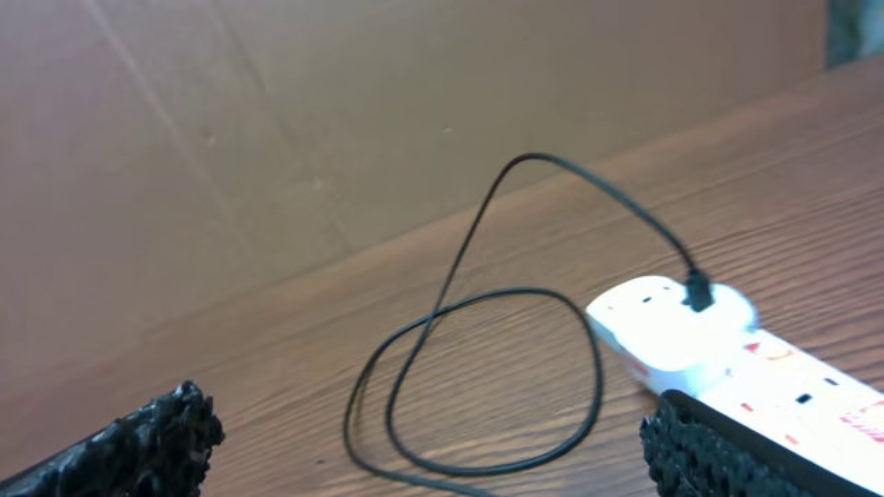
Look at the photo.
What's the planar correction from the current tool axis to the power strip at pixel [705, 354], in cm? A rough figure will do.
Right: 14 centimeters; down: 7 centimeters.
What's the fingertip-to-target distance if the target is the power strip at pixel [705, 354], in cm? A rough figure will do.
About 19 centimeters.
